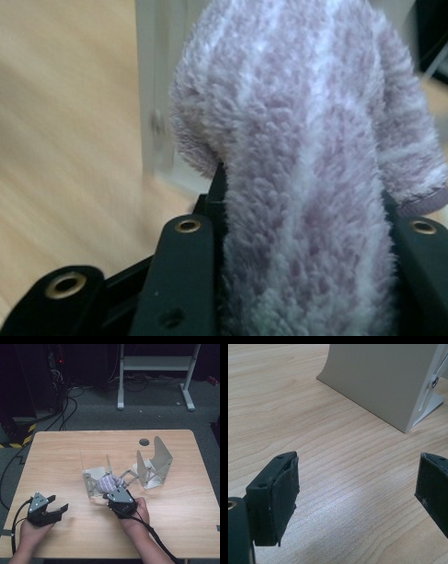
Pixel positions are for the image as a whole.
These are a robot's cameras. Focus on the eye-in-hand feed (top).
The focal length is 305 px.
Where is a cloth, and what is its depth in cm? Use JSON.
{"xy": [302, 140], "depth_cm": 6.9}
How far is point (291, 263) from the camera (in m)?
0.06
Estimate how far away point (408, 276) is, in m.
0.06
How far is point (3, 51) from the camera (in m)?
0.22
